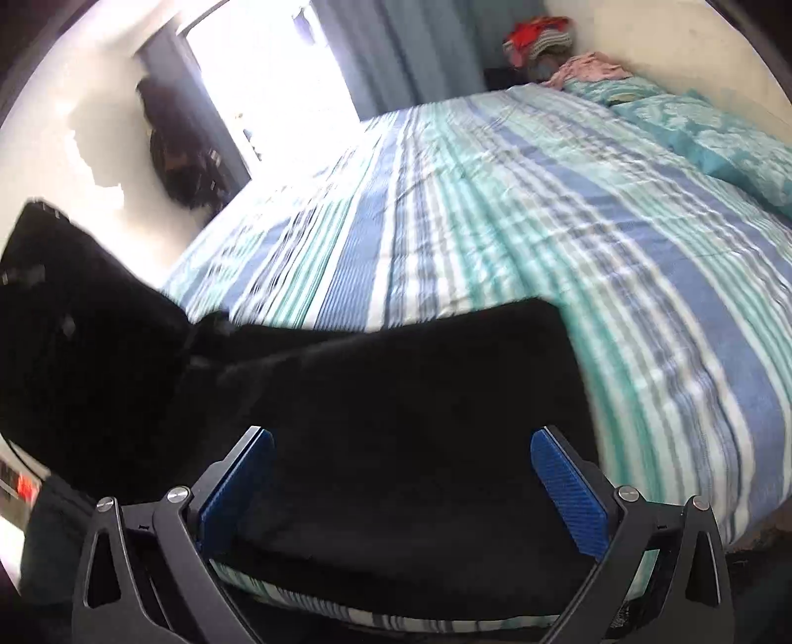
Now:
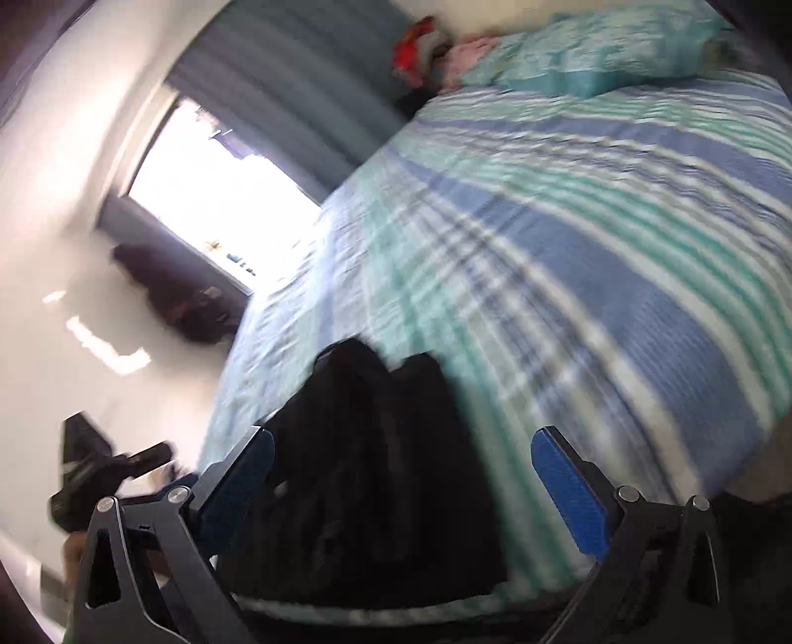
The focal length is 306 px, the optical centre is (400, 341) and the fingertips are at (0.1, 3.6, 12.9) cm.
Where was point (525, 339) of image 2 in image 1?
[659, 338]
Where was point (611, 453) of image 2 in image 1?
[719, 472]
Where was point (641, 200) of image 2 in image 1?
[748, 282]
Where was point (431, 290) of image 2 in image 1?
[537, 240]
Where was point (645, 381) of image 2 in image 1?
[744, 420]
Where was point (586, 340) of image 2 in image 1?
[708, 366]
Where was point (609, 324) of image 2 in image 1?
[722, 363]
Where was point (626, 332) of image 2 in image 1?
[734, 376]
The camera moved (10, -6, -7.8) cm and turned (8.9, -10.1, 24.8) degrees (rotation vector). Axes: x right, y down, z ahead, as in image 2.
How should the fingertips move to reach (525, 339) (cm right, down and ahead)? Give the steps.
In image 1: (659, 338)
Lens distortion: too large to triangulate
Depth ≈ 20.3 cm
Right of the camera ≈ 8.8 cm
Down from the camera ≈ -0.1 cm
From the fingertips = (right, down, depth) - fingertips = (8.8, -0.1, 20.3) - (0.1, 3.6, 12.9) = (8.7, -3.7, 7.4) cm
Between the fingers? no
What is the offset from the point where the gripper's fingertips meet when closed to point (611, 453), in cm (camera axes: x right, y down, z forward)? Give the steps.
In image 1: (719, 472)
Lens distortion: too large to triangulate
Depth ≈ 12.2 cm
Right of the camera ≈ 10.8 cm
Down from the camera ≈ 5.7 cm
From the fingertips = (right, down, depth) - fingertips = (10.8, 5.7, 12.2) - (0.1, 3.6, 12.9) = (10.7, 2.1, -0.7) cm
Between the fingers? no
